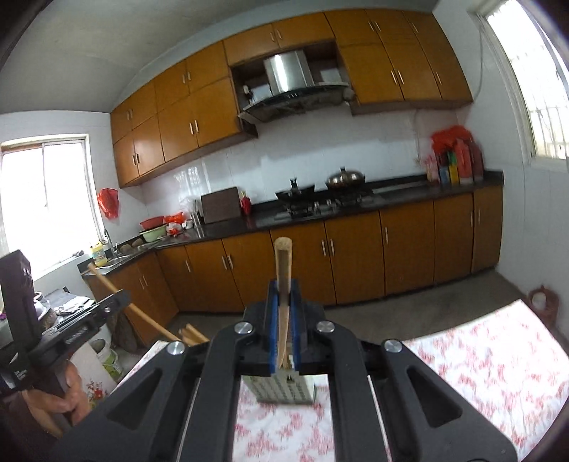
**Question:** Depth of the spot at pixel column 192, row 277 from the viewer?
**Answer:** The camera sees the spot at pixel column 192, row 277 at a depth of 173.8 centimetres.

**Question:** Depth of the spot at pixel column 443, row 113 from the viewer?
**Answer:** The camera sees the spot at pixel column 443, row 113 at a depth of 143.2 centimetres.

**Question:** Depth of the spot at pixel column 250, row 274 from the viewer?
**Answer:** The camera sees the spot at pixel column 250, row 274 at a depth of 161.5 centimetres.

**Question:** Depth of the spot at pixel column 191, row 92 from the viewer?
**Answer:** The camera sees the spot at pixel column 191, row 92 at a depth of 148.0 centimetres.

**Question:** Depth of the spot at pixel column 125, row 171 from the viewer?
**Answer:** The camera sees the spot at pixel column 125, row 171 at a depth of 184.0 centimetres.

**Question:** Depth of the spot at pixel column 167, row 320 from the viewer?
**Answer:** The camera sees the spot at pixel column 167, row 320 at a depth of 171.9 centimetres.

